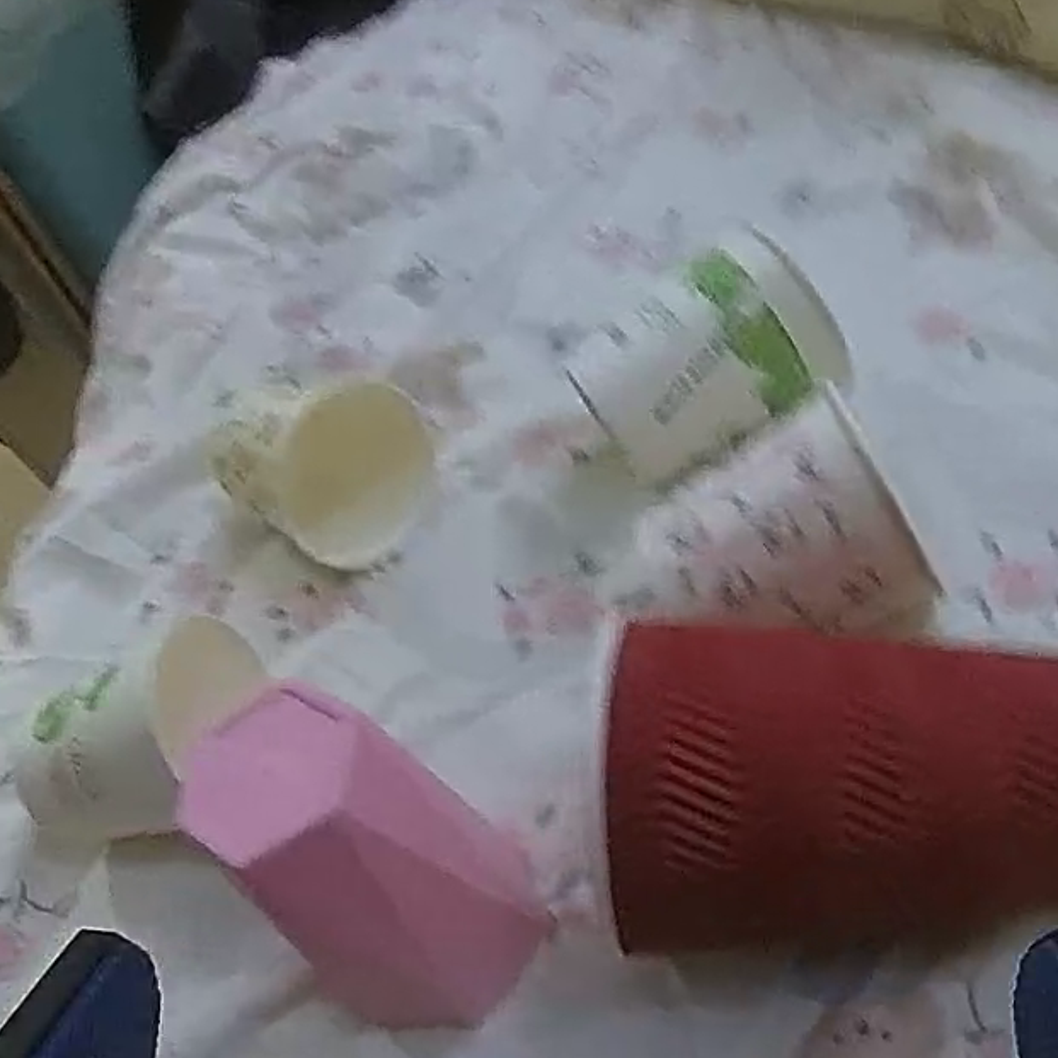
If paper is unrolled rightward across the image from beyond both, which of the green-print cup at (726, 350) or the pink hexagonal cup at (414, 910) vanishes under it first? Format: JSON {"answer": "the pink hexagonal cup"}
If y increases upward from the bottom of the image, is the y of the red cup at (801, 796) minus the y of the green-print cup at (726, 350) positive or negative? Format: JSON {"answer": "negative"}
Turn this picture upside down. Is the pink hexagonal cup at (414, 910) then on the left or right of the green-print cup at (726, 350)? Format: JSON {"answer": "right"}
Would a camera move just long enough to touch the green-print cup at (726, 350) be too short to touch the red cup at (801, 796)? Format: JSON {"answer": "no"}
